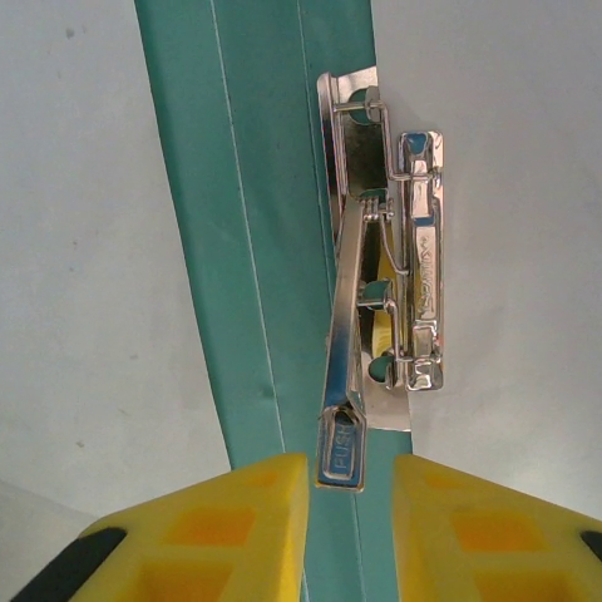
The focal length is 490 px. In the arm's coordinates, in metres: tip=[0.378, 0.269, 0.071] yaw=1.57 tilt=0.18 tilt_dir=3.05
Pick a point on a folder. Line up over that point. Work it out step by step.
Folder: pixel (233, 187)
Spot straight below the gripper: (350, 477)
Error right in the image ≈ -0.030 m
Error up in the image ≈ 0.051 m
Image right, in the arm's axes = (cos(yaw), sin(yaw)) = (cos(1.57), sin(1.57)) = (0.001, 1.000)
Image up, in the arm's axes = (-sin(yaw), cos(yaw)) = (-1.000, 0.001)
Move = error right × image right + error up × image up = -0.030 × (0.001, 1.000) + 0.051 × (-1.000, 0.001) = (-0.051, -0.030) m
Goal = tip + move = (0.378, 0.269) + (-0.051, -0.030) = (0.327, 0.239) m
Length of the move = √((-0.051)² + (-0.030)²) = 0.059 m
Lined up before moving (within 0.02 m)? 0.059 ≥ 0.02, so no
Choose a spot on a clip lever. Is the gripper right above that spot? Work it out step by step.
Clip lever: pixel (349, 326)
Spot straight below the gripper: (350, 477)
Error right in the image ≈ 0.000 m
Error up in the image ≈ 0.024 m
Image right, in the arm's axes = (cos(yaw), sin(yaw)) = (cos(1.57), sin(1.57)) = (0.001, 1.000)
Image up, in the arm's axes = (-sin(yaw), cos(yaw)) = (-1.000, 0.001)
Move = error right × image right + error up × image up = 0.000 × (0.001, 1.000) + 0.024 × (-1.000, 0.001) = (-0.024, 0.000) m
Goal = tip + move = (0.378, 0.269) + (-0.024, 0.000) = (0.354, 0.269) m
Length of the move = √((-0.024)² + 0.000²) = 0.024 m
Lined up (within 0.02 m)? 0.024 ≥ 0.02, so no
